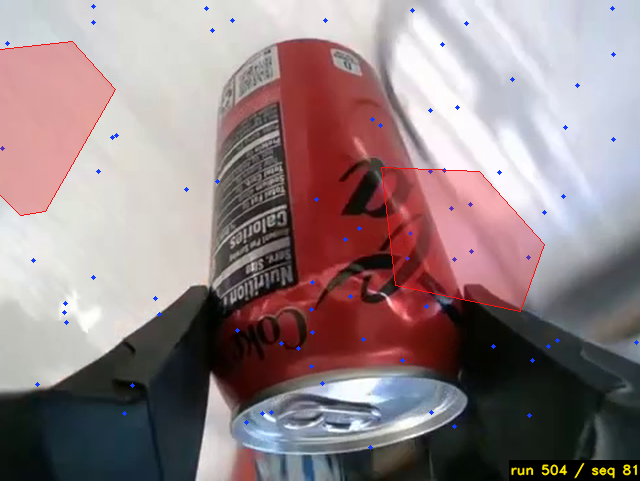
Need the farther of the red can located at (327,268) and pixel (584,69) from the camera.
Pixel (584,69)
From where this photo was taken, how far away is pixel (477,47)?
Approx. 24.4 cm
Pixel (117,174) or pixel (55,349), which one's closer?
Pixel (117,174)
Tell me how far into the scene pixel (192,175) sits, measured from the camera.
Approx. 26.9 cm
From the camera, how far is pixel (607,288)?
Approx. 28.4 cm
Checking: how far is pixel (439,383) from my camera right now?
Approx. 9.0 cm
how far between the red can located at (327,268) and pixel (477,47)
Approx. 21.0 cm
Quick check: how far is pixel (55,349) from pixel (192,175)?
Approx. 17.3 cm
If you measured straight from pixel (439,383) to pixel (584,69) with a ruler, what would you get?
Approx. 23.8 cm
